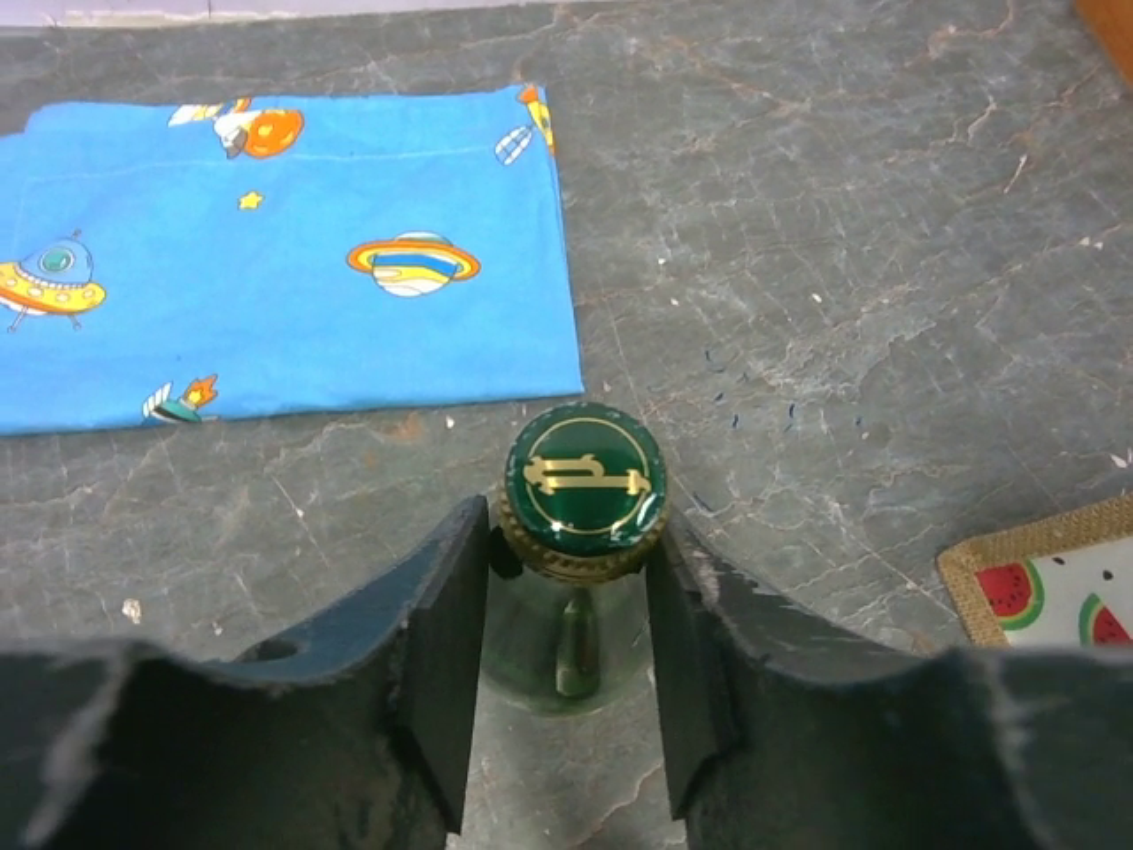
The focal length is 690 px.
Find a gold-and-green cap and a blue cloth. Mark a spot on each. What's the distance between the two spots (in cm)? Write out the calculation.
Gold-and-green cap: at (585, 503), depth ≈ 10.0 cm
Blue cloth: at (261, 255), depth ≈ 32.0 cm
Offset across the image ≈ 17.4 cm
Depth offset = 32.0 - 10.0 = 22.0 cm
Straight-line distance = sqrt(offset across the image^2 + depth offset^2) = sqrt(17.4^2 + 22.0^2) = 28.0 cm
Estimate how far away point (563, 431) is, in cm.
10.5
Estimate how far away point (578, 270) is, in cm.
34.0
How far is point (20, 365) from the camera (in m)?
0.294
